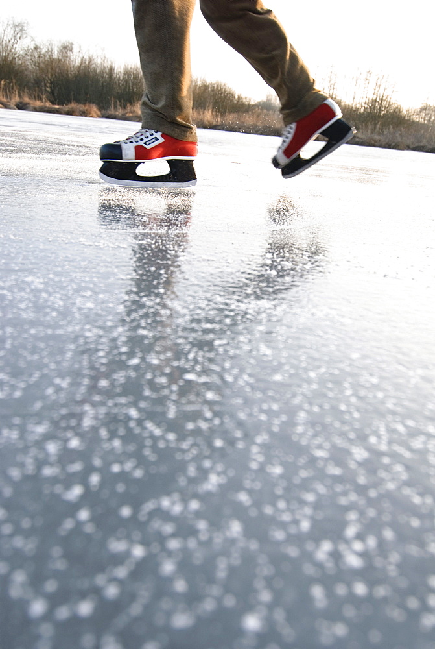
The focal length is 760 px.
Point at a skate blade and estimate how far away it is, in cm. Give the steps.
Pixel: (135, 180)
Edge pixels: (100, 174), (196, 176)
Apparent span = √((196 − 100)² + (176 − 174)²) = 96 px
True span ≈ 30.2 cm
Depth = focal length × true span / apparent span = 760 × 30.2 / 96 = 239.1 cm
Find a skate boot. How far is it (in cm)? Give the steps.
Pixel: (146, 152)
Edge pixels: (100, 158), (193, 159)
Apparent span = √((193 − 100)² + (159 − 158)²) = 93 px
True span ≈ 28.8 cm
Depth = focal length × true span / apparent span = 760 × 28.8 / 93 = 235.4 cm
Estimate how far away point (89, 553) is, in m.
1.03
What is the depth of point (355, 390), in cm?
122.8
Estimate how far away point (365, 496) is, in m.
1.09
